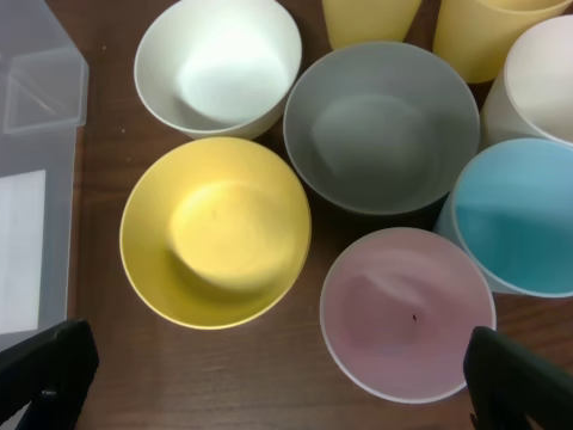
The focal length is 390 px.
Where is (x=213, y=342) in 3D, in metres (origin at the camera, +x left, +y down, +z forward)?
(0.049, 0.085, 0.259)

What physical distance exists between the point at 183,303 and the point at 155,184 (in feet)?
0.262

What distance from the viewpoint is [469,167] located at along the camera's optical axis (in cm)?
18.8

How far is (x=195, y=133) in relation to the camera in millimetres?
258

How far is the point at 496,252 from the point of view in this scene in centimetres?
25.5

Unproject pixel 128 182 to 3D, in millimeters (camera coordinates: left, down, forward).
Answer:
(123, -26, 297)

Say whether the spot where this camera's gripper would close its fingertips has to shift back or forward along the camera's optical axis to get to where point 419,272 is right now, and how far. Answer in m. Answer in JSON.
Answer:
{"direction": "forward", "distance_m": 0.135}

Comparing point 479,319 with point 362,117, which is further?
point 362,117

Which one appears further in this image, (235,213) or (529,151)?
(235,213)

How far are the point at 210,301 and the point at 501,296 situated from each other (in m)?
0.188

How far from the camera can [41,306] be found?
0.896 ft

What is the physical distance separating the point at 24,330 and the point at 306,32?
313mm

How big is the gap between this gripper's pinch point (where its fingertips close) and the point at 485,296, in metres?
0.119

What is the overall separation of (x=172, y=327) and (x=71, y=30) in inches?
11.28

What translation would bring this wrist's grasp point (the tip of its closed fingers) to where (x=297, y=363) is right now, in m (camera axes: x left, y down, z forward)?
(-0.010, 0.061, 0.155)

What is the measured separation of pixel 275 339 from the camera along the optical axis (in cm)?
25.5

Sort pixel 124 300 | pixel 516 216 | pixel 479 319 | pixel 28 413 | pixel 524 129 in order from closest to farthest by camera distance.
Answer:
pixel 28 413 → pixel 479 319 → pixel 524 129 → pixel 516 216 → pixel 124 300

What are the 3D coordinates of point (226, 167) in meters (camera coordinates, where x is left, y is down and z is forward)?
(0.042, -0.033, 0.269)

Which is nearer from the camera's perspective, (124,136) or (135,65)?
(135,65)

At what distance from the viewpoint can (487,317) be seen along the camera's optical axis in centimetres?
17.0

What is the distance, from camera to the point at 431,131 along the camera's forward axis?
278 mm

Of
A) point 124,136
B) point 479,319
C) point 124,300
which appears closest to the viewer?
point 479,319

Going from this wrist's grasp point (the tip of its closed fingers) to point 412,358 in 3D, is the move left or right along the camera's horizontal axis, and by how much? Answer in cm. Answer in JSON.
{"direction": "right", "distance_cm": 7.5}

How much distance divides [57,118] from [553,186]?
35.3 centimetres

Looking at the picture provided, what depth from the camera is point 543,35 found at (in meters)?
0.213

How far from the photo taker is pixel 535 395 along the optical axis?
71 mm

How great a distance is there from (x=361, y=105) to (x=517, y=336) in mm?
186
